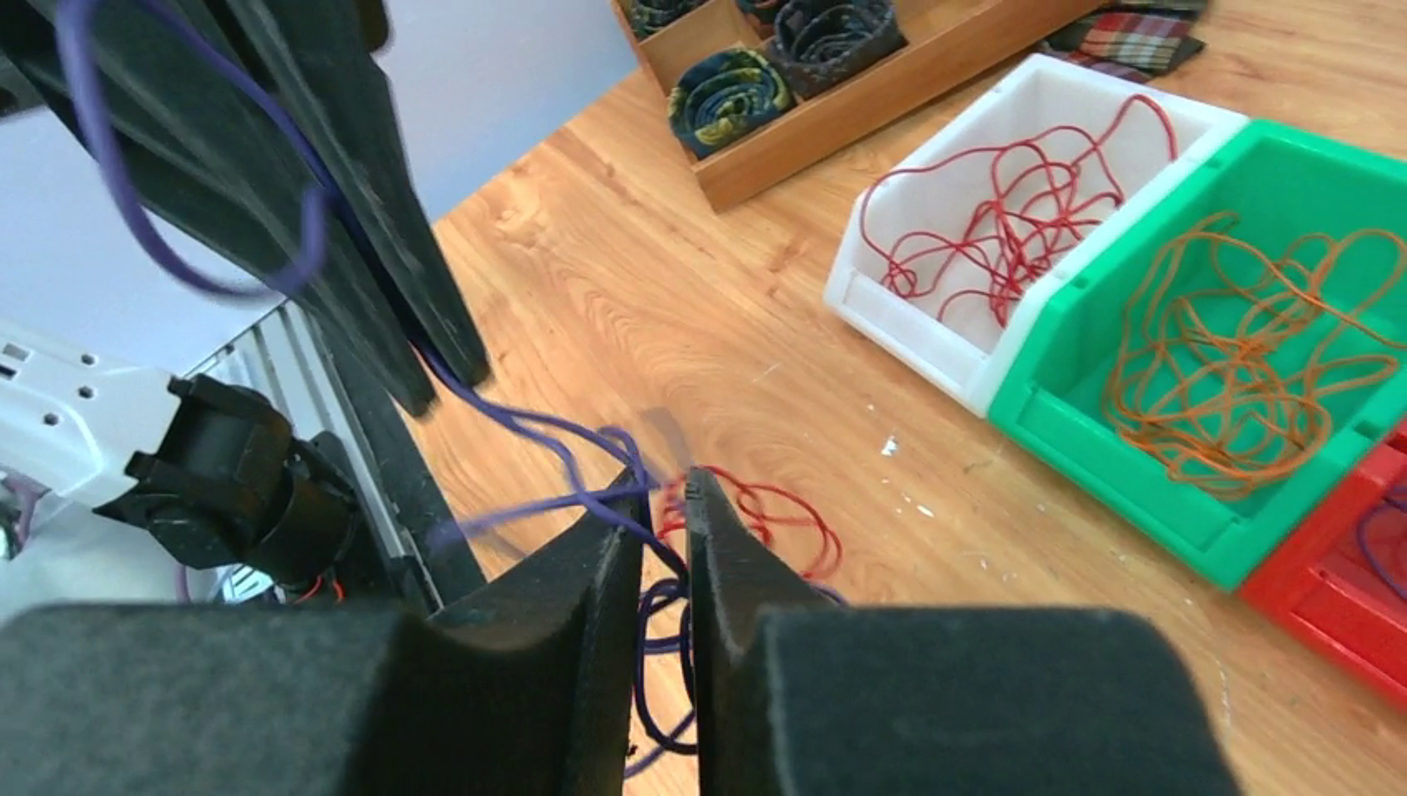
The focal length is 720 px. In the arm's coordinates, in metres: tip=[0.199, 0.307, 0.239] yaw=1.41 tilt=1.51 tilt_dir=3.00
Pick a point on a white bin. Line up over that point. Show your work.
White bin: at (959, 349)
Going straight down, the gripper lands at: (842, 721)
Gap right in the image ≈ 0.086 m
Gap up in the image ≈ 0.158 m
Image right, in the arm's axes = (cos(yaw), sin(yaw)) = (cos(1.41), sin(1.41)) = (0.160, 0.987)
Image up, in the arm's axes = (-sin(yaw), cos(yaw)) = (-0.987, 0.160)
Move = gap right × image right + gap up × image up = 0.086 × (0.160, 0.987) + 0.158 × (-0.987, 0.160) = (-0.142, 0.110) m
Target = tip + move = (0.199, 0.307) + (-0.142, 0.110) = (0.057, 0.417) m
Distance to move = √((-0.142)² + 0.110²) = 0.180 m
Lined up before moving (within 0.02 m)? 0.180 ≥ 0.02, so no
